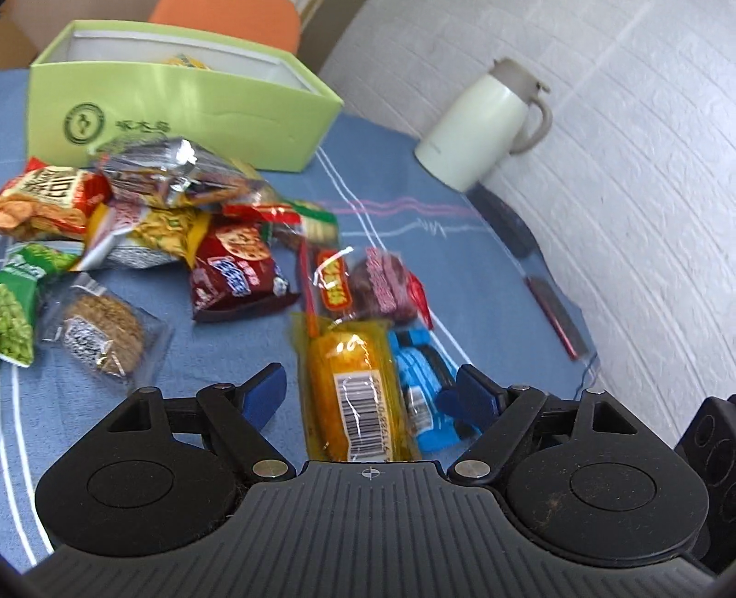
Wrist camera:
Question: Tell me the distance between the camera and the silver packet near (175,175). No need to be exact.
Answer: Approx. 156 mm.

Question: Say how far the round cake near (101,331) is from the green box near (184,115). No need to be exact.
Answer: Approx. 187 mm.

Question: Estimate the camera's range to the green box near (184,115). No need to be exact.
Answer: Approx. 216 mm.

